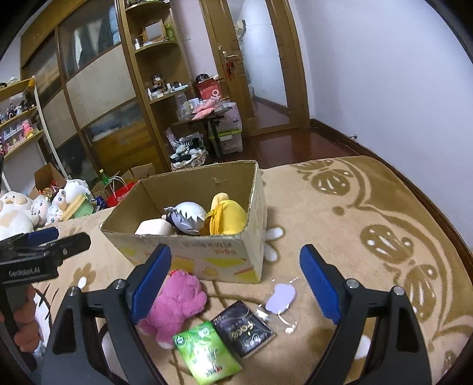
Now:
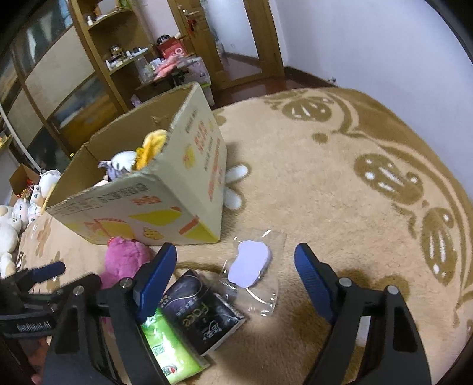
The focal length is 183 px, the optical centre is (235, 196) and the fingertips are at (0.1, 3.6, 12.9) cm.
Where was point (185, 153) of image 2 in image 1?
[253, 224]
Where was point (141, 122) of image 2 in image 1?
[201, 179]
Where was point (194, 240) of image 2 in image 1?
[241, 280]
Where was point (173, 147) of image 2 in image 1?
[250, 221]
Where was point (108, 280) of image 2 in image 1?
[168, 302]
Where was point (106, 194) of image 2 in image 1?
[195, 243]
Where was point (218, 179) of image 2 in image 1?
[263, 238]
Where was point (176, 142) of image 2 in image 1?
[251, 217]
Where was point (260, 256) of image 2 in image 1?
[289, 294]
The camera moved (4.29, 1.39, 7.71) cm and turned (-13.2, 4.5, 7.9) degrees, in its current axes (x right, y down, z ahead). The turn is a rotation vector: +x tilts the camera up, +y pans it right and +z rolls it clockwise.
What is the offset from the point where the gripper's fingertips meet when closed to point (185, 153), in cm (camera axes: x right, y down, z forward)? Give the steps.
In image 1: (253, 224)
Lens distortion: small
Without the rotation = (253, 224) rotated by (13.2, -4.5, -7.9) degrees = (239, 180)
Shift in x = 239 - 185 = 54 px
Pixels from centre = 239 - 235 = 4 px
Depth = (focal length × move right - pixels from centre × move ahead) / shift = (183 × 4.29 - 4 × 7.71) / 54 = (785.07 - 30.84) / 54 = 754.23 / 54 = 14.0 cm
Right of the camera ≈ -4.0 cm
Down from the camera ≈ -3.4 cm
From the fingertips = (right, down, depth) - fingertips = (-4.0, -3.4, 14.0) - (0.1, 3.6, 12.9) = (-4.1, -7.0, 1.1) cm
Between the fingers? no
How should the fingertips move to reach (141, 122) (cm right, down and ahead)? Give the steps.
In image 1: (201, 179)
Lens distortion: too large to triangulate
Depth by eye ≈ 21.7 cm
Right of the camera ≈ -13.3 cm
Down from the camera ≈ -10.4 cm
From the fingertips = (right, down, depth) - fingertips = (-13.3, -10.4, 21.7) - (0.1, 3.6, 12.9) = (-13.4, -14.0, 8.8) cm
Between the fingers? no
